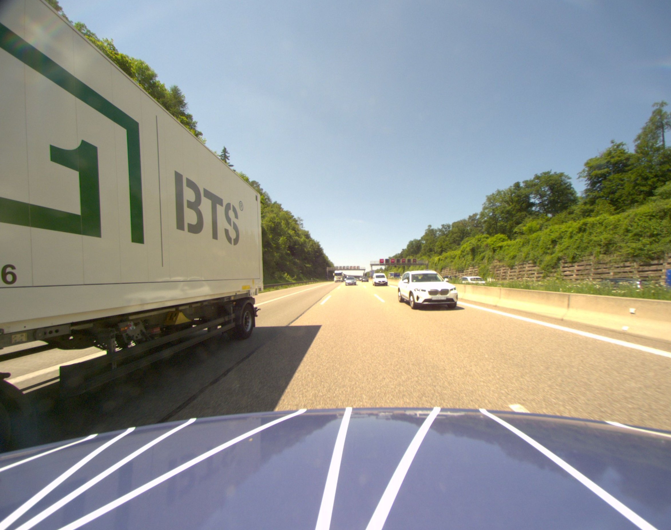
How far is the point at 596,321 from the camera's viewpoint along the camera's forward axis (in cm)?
629

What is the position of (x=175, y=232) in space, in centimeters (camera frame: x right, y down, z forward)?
(-241, -48, 414)

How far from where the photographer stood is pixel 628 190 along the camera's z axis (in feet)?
168

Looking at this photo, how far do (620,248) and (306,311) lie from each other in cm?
3679

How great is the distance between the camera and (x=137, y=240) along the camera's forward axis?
3391mm

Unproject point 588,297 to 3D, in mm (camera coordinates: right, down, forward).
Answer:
(7574, 963, 7321)

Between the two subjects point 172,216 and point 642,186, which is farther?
point 642,186

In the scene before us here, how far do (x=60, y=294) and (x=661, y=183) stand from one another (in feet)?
267

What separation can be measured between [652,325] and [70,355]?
32.5 feet

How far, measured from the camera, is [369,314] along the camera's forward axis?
35.1ft

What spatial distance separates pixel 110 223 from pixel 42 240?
725mm

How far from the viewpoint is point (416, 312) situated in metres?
10.8

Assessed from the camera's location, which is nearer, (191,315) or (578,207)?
(191,315)

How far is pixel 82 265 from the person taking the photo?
2720 mm

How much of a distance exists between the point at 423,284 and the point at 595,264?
104 feet

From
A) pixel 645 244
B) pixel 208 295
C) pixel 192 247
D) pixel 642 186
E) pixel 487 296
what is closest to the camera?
pixel 192 247

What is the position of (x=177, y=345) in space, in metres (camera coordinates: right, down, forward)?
(-2.41, 1.25, 4.08)

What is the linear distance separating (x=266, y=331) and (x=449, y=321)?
605 centimetres

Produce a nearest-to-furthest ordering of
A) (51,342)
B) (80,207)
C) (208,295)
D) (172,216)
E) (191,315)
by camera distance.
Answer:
(51,342) < (80,207) < (172,216) < (208,295) < (191,315)

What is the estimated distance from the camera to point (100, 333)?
2882 mm

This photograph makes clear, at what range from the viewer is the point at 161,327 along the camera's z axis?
14.9 feet

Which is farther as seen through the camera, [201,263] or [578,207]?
[578,207]

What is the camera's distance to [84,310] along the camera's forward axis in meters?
2.70
